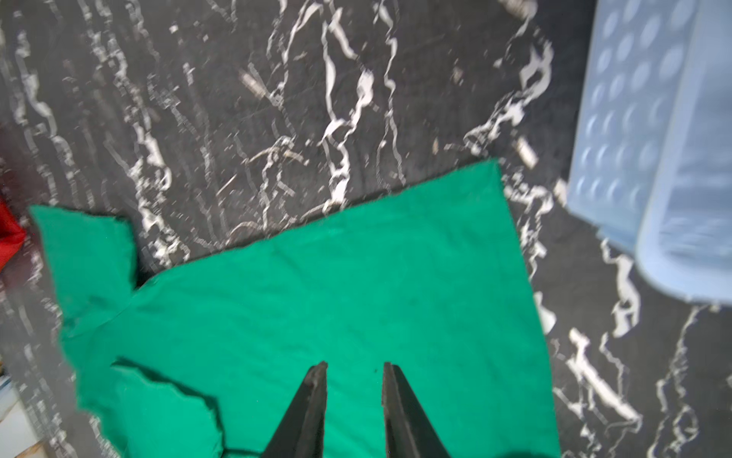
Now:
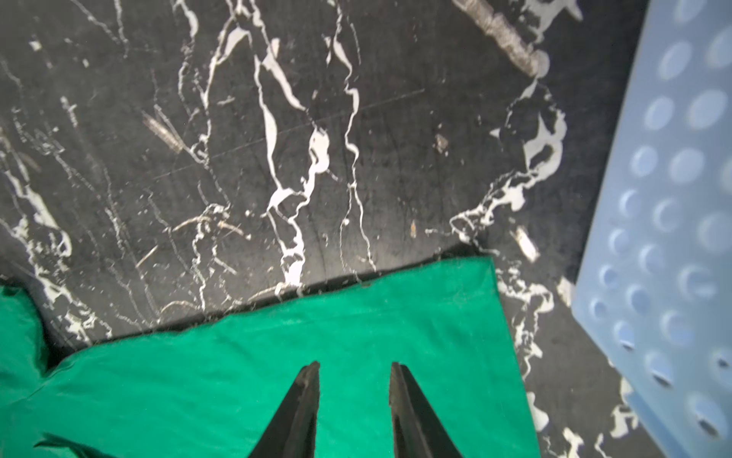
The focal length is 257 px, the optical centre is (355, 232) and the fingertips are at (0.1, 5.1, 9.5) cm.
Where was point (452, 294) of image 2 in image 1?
[465, 196]
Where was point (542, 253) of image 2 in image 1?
[540, 159]
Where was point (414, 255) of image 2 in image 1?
[436, 168]
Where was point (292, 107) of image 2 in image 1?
[347, 57]
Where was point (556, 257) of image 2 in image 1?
[551, 161]
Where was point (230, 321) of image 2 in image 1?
[285, 234]
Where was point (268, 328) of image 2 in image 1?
[316, 239]
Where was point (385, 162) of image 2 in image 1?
[414, 93]
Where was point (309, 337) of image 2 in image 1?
[349, 246]
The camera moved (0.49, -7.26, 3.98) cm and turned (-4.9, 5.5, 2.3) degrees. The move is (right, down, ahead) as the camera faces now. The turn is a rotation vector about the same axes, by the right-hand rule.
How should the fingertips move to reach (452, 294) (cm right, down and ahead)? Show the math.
Same point in image 1: (465, 196)
Lens distortion: small
Without the rotation = (465, 196) rotated by (4.9, -5.5, -2.3) degrees = (436, 171)
Shift in y = 171 - 294 = -123 px
Pixels from centre = 171 - 232 = -61 px
Depth = (focal length × move down - pixels from centre × move ahead) / shift = (257 × (-7.26) - (-61) × 3.98) / (-123) = (-1865.82 - (-242.78)) / (-123) = -1623.04 / (-123) = 13.2 cm
Right of the camera ≈ 5.0 cm
Down from the camera ≈ 3.0 cm
Offset = (right, down, depth) - fingertips = (5.0, 3.0, 13.2) - (0.1, 5.1, 9.5) = (4.9, -2.1, 3.7) cm
Would the fingertips close on that exact spot? no
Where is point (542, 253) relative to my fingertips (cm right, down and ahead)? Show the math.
Same point in image 1: (540, 159)
Lens distortion: small
Without the rotation = (540, 159) rotated by (4.9, -5.5, -2.3) degrees = (506, 133)
Shift in y = 133 - 253 = -120 px
Pixels from centre = 133 - 232 = -99 px
Depth = (focal length × move down - pixels from centre × move ahead) / shift = (257 × (-7.26) - (-99) × 3.98) / (-120) = (-1865.82 - (-394.02)) / (-120) = -1471.8 / (-120) = 12.3 cm
Right of the camera = (x - centre x) × depth / focal length = (542 - 355) × 12.3 / 257 = 8.9 cm
Down from the camera = (y - centre y) × depth / focal length = (253 - 232) × 12.3 / 257 = 1.0 cm
Offset = (right, down, depth) - fingertips = (8.9, 1.0, 12.3) - (0.1, 5.1, 9.5) = (8.8, -4.1, 2.8) cm
Would the fingertips close on that exact spot? no
